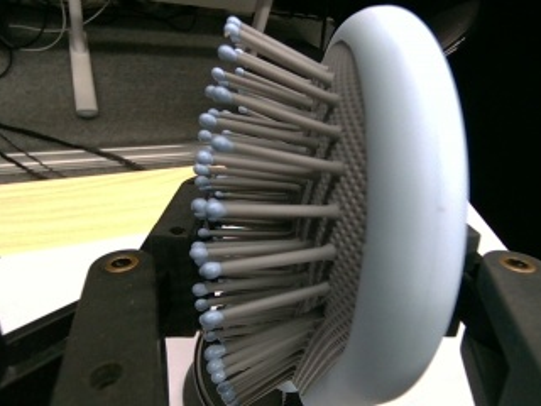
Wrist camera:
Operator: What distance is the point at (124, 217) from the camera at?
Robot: 400 mm
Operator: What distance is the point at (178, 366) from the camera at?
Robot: 304 mm
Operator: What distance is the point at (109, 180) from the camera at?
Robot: 424 mm
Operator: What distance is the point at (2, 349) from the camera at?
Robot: 61 mm
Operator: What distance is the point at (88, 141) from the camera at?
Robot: 1214 mm
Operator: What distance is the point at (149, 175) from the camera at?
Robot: 445 mm
